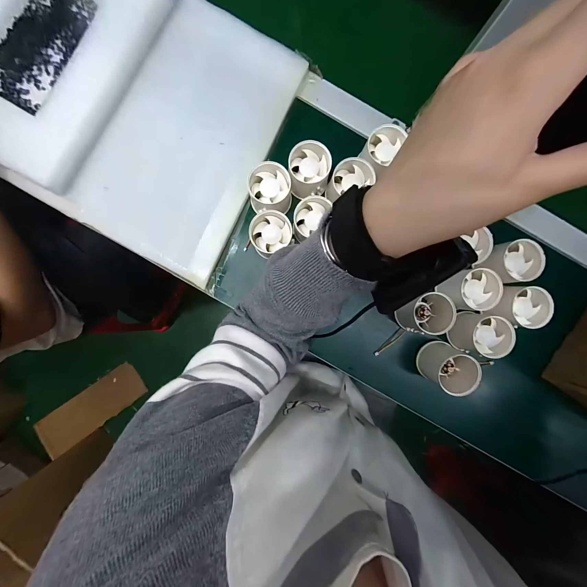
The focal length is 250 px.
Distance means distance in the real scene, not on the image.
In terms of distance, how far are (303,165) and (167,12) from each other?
0.880 feet

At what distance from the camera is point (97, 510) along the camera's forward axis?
5.34 inches

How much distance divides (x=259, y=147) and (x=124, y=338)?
110.4 cm

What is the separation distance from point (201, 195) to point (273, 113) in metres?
0.149

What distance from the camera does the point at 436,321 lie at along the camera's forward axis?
0.339 meters

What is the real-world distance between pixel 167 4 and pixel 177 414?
0.485 meters

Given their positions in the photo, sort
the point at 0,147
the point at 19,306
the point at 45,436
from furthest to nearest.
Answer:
the point at 45,436
the point at 19,306
the point at 0,147

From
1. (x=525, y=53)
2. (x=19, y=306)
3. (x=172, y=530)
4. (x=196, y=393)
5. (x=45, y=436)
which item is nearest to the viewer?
(x=525, y=53)

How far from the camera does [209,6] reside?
0.337 m

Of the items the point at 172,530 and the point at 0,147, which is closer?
the point at 172,530

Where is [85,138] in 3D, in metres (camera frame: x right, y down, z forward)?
(-0.259, -0.194, 0.317)

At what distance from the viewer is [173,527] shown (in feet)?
0.453

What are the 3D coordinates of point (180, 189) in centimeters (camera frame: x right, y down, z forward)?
(-15.3, -14.1, 34.5)

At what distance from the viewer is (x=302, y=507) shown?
185mm

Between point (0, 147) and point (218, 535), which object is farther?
point (0, 147)

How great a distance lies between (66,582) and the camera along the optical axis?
118 mm

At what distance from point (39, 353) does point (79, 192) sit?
3.406 feet

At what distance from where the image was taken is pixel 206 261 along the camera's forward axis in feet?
1.129

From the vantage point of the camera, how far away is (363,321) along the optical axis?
467 millimetres

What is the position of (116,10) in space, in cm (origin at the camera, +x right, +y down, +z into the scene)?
(-21.6, -34.5, 31.0)

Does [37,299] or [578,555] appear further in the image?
[37,299]

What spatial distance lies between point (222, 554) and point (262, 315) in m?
0.163

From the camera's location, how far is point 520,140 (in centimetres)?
10.0
